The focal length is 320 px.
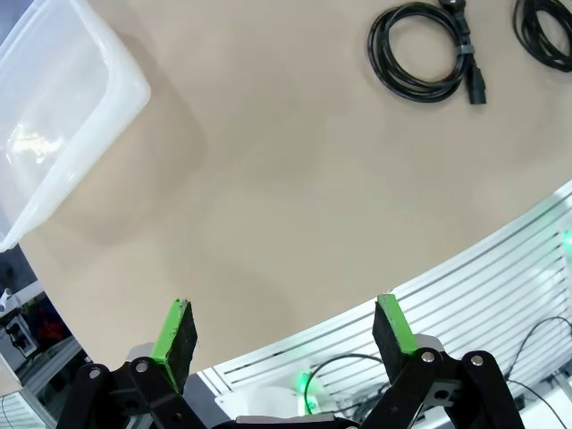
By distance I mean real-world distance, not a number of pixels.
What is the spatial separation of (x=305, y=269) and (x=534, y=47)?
437 millimetres

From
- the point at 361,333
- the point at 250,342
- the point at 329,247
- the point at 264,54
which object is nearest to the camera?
the point at 264,54

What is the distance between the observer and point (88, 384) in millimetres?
79

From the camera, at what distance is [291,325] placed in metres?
0.425

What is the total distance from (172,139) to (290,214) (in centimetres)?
17.6

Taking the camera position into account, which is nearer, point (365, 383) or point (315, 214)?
point (315, 214)

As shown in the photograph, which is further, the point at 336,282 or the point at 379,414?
the point at 336,282

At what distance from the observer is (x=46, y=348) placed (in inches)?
59.56

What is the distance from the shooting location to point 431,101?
32.9cm

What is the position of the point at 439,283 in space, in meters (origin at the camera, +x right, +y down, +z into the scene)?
(0.286, 0.117, 0.546)

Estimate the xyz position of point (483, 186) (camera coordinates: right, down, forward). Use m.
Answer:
(0.251, -0.044, 0.356)

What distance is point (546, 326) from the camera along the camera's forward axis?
544mm

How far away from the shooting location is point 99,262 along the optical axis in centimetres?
43.5

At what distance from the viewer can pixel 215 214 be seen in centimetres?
39.8

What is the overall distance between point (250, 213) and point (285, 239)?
2.09 inches

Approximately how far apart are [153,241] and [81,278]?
0.541 feet

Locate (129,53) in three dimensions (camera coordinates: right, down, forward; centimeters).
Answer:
(-20.8, -22.4, 35.7)

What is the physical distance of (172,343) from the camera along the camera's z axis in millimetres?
111

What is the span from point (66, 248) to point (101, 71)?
27.8cm

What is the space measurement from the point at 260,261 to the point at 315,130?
0.175 metres

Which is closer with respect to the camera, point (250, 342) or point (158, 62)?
point (158, 62)

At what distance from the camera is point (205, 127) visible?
374 millimetres

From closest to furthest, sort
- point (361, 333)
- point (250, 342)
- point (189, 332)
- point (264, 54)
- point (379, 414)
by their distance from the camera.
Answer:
point (379, 414) < point (189, 332) < point (264, 54) < point (250, 342) < point (361, 333)
